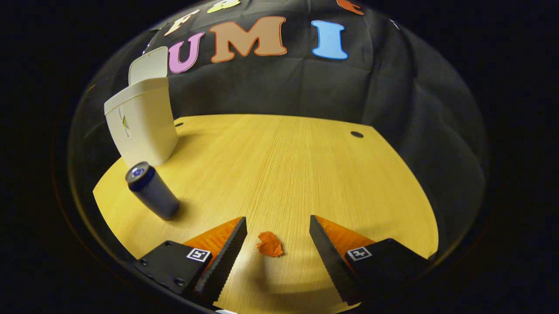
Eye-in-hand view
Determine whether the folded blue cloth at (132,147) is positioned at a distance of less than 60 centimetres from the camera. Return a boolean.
not in view
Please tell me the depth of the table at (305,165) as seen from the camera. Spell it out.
thirty-two centimetres
